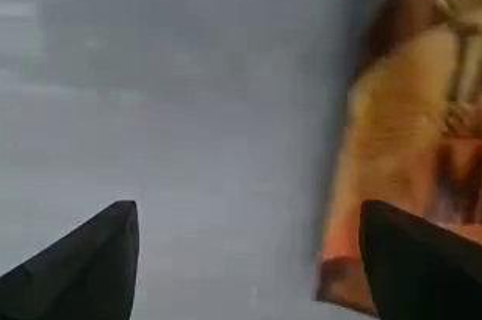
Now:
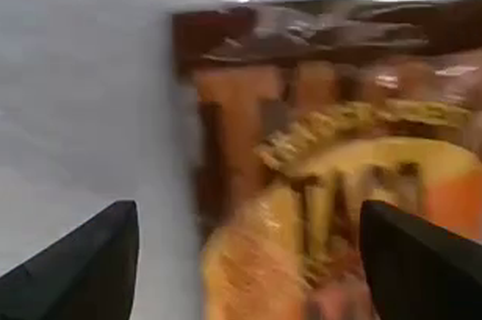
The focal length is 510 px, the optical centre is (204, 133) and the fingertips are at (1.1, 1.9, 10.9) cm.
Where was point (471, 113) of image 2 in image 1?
out of view
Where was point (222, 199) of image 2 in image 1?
[387, 31]
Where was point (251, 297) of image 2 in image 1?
[390, 132]
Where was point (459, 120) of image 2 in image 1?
out of view
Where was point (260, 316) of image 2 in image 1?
[394, 151]
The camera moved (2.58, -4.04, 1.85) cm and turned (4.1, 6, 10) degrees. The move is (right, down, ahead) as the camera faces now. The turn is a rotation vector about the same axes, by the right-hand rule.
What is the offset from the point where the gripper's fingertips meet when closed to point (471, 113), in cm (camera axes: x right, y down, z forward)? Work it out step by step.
In image 1: out of view, so can't triangulate
Depth ≈ 13.0 cm
Right of the camera = (x - centre x) × depth / focal length = (471 - 204) × 13.0 / 510 = 6.8 cm
Down from the camera = (y - centre y) × depth / focal length = (113 - 133) × 13.0 / 510 = -0.5 cm
From the fingertips = (right, down, depth) - fingertips = (6.8, -0.5, 13.0) - (1.1, 1.9, 10.9) = (5.7, -2.4, 2.1) cm
If I closed now, would that point be between the fingertips? no
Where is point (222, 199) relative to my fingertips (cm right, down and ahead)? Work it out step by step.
In image 1: (387, 31)
Lens distortion: small
With the camera's turn undone = (387, 31) rotated by (-4.1, -6, -10) degrees = (311, 46)
Parallax in y = 46 - 199 = -153 px
Pixels from centre = 46 - 133 = -87 px
Depth = (focal length × move down - pixels from centre × move ahead) / parallax = (510 × (-4.04) - (-87) × 1.85) / (-153) = (-2060.4 - (-160.95)) / (-153) = -1899.45 / (-153) = 12.4 cm
Right of the camera = (x - centre x) × depth / focal length = (222 - 204) × 12.4 / 510 = 0.4 cm
Down from the camera = (y - centre y) × depth / focal length = (199 - 133) × 12.4 / 510 = 1.6 cm
From the fingertips = (right, down, depth) - fingertips = (0.4, 1.6, 12.4) - (1.1, 1.9, 10.9) = (-0.7, -0.3, 1.5) cm
If I closed now, would that point be between the fingertips? maybe
